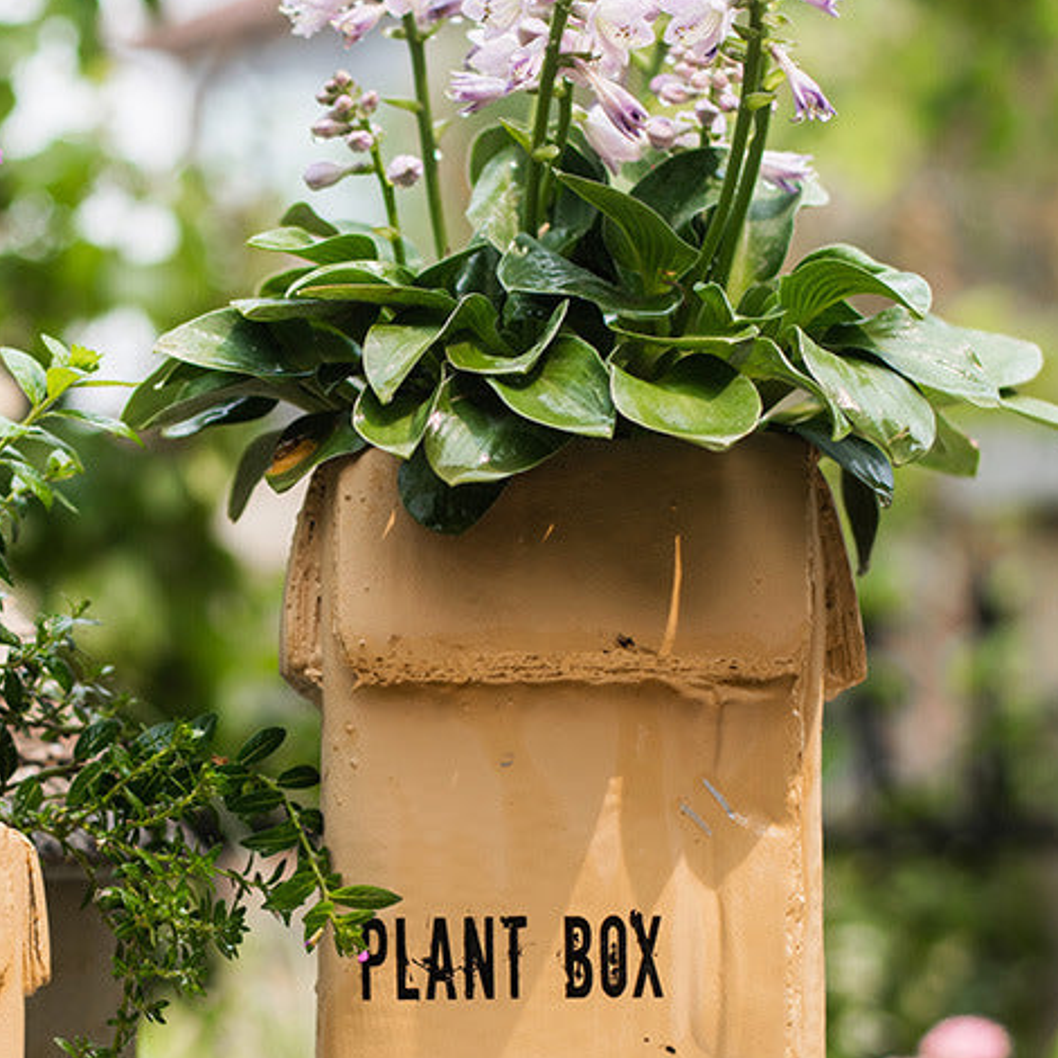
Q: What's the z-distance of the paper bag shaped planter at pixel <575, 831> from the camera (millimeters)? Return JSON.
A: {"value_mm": 799}
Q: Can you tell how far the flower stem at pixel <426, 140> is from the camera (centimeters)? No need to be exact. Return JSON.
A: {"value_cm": 83}
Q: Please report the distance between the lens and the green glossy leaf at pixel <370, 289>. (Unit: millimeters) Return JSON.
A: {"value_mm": 790}
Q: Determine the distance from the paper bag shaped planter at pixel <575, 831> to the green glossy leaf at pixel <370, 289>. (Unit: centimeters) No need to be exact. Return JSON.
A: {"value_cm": 15}
